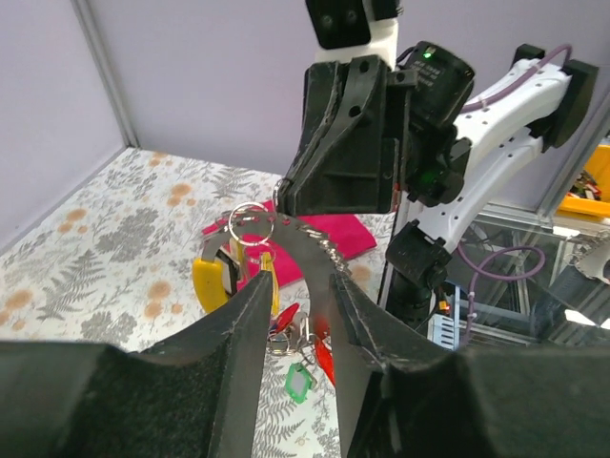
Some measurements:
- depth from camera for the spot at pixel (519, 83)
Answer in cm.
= 42.1
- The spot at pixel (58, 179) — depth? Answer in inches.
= 32.3
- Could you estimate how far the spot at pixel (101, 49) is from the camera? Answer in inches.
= 32.8
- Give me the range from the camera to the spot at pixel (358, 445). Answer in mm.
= 74
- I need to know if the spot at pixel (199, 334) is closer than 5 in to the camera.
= Yep
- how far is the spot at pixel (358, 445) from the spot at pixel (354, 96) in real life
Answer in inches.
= 7.8
